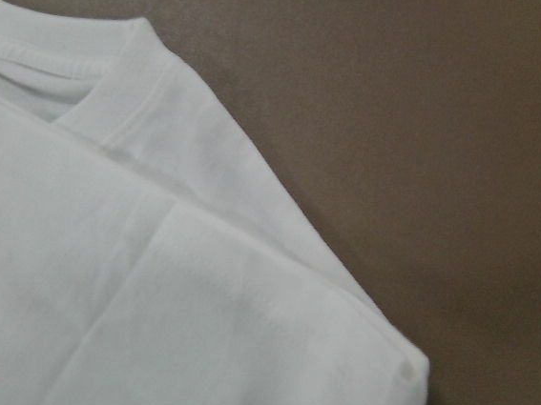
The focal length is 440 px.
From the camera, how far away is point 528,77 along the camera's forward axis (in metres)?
0.168

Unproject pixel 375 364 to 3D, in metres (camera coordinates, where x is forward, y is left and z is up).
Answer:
(0.147, -0.035, -0.054)

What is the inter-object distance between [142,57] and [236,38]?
41 mm

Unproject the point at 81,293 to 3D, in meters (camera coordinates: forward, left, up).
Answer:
(0.174, 0.075, -0.036)

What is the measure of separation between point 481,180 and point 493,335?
0.181 ft

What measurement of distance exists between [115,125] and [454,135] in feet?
0.446

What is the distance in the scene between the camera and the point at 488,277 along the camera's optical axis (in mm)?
156

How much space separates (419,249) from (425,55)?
0.076 m

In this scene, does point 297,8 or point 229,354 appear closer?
point 229,354

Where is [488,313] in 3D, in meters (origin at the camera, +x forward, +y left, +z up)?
(0.154, -0.076, -0.039)

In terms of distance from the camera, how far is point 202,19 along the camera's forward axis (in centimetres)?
19.0

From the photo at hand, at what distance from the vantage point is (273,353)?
0.517 feet

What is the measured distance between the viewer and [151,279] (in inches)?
6.70

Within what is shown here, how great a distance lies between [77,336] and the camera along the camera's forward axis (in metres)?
0.171

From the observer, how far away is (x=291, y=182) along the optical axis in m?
0.172

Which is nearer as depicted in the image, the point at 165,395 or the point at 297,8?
the point at 165,395

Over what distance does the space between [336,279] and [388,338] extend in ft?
0.088

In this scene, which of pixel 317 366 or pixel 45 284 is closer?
pixel 317 366

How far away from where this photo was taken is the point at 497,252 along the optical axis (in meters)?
0.157

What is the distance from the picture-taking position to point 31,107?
7.57 inches

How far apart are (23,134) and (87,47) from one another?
47 millimetres
